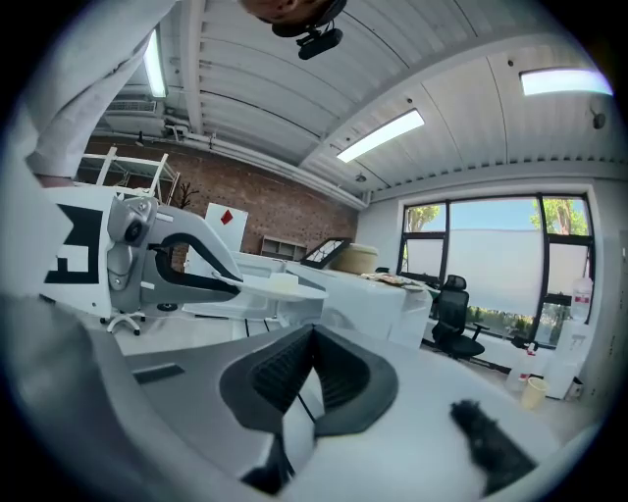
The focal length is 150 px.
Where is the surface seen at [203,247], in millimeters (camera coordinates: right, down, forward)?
(-113, -5, 130)

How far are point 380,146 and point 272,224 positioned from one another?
2207 mm

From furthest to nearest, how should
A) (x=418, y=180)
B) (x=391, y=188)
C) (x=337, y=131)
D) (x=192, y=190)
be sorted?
(x=391, y=188) → (x=418, y=180) → (x=192, y=190) → (x=337, y=131)

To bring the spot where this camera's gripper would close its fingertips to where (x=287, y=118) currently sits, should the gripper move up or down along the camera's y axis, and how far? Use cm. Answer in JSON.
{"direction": "up", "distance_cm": 191.6}

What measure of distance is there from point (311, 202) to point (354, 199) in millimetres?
943

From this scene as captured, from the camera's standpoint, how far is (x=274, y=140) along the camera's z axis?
208.8 centimetres

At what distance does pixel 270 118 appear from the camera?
155.4cm

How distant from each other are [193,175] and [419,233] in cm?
419.6

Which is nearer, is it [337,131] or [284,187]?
[337,131]

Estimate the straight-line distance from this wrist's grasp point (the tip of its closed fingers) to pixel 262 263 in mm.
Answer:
464

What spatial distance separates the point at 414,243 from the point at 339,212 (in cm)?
174.9

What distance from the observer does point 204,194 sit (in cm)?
202.8

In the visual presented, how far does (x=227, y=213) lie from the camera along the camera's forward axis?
171.4 centimetres

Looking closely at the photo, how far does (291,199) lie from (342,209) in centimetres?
124.8

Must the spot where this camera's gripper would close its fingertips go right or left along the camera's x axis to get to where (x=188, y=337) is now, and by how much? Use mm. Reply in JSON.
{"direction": "left", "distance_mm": 375}

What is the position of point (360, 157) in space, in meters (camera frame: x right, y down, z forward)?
(0.760, -1.595, 2.174)

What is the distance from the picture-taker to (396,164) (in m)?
2.094

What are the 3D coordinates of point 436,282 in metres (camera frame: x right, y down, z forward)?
(2.115, 0.529, 2.147)

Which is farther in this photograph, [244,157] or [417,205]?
[417,205]

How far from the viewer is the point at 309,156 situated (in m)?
2.170

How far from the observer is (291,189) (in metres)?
2.762

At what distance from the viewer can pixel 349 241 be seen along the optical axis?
462 mm

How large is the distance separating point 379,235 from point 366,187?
1.123 metres

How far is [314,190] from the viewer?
2.992 meters

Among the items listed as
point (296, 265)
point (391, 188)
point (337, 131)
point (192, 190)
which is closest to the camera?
point (296, 265)

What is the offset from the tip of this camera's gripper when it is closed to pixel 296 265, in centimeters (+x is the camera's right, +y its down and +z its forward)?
(-5.2, -1.2, 36.8)

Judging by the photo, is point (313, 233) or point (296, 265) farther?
point (313, 233)
